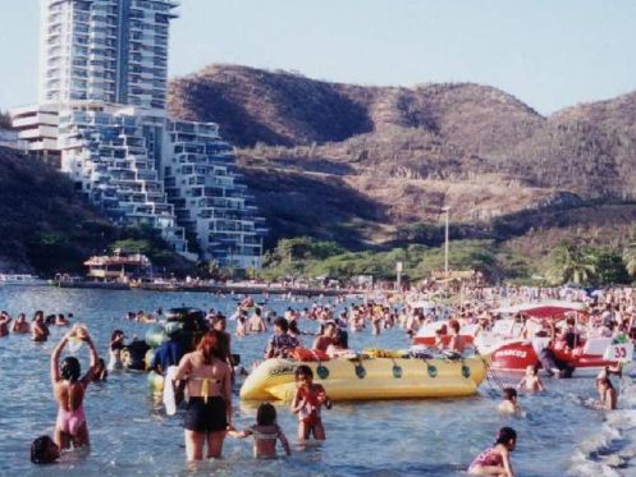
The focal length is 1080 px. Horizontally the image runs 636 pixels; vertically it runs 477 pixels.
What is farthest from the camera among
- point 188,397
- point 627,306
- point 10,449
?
point 627,306

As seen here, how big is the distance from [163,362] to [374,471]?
483cm

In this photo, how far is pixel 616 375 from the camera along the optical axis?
24080 mm

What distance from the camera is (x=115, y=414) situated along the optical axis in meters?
15.7

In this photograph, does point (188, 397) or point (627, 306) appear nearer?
point (188, 397)

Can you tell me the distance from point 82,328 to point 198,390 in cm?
144

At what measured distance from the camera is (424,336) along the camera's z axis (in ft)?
107

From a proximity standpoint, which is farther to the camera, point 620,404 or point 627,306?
point 627,306

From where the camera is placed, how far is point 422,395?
18618 millimetres

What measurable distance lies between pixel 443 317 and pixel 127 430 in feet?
115

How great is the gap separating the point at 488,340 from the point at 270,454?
18.9 m

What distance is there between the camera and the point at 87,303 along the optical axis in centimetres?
7634

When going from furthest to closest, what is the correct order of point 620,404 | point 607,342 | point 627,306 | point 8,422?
point 627,306 → point 607,342 → point 620,404 → point 8,422

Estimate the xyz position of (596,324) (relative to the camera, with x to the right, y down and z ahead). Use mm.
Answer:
(8512, 2616, 32648)

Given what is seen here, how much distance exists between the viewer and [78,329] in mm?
10935

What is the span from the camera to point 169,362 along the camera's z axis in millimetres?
15216

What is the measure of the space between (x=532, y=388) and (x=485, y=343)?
907cm

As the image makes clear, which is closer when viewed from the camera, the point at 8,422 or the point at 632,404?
the point at 8,422

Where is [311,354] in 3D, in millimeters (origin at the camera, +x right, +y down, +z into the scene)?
(-104, 1905, 17680)

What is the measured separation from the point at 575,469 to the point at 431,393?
23.1 ft

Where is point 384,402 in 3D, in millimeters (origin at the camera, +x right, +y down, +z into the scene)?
(1107, 2728, 17930)

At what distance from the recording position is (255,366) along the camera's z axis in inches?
705

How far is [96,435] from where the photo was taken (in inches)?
535
